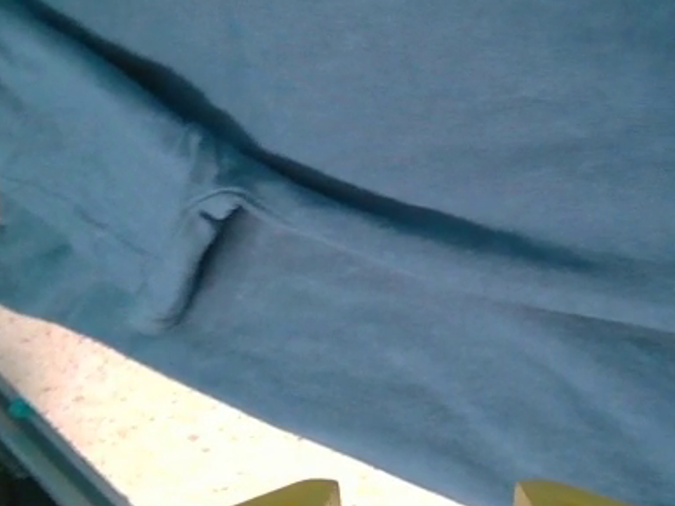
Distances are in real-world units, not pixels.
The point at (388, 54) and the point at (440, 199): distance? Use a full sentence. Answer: The estimated distance from the point at (440, 199) to the point at (388, 54) is 2 in.
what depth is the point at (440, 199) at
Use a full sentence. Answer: From the look of it, the point at (440, 199) is 8 in from the camera.
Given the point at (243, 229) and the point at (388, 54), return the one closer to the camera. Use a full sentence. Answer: Of the two, the point at (243, 229) and the point at (388, 54), the one nearest the camera is the point at (388, 54).
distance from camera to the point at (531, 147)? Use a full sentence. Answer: In camera coordinates, the point at (531, 147) has a depth of 7 in.
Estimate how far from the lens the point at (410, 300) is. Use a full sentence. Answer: Seen from the camera, the point at (410, 300) lies at a depth of 9 in.
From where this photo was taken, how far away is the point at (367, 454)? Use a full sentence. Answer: From the lens, the point at (367, 454) is about 10 in away.
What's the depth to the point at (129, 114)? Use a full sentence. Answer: In this image, the depth of the point at (129, 114) is roughly 11 in.
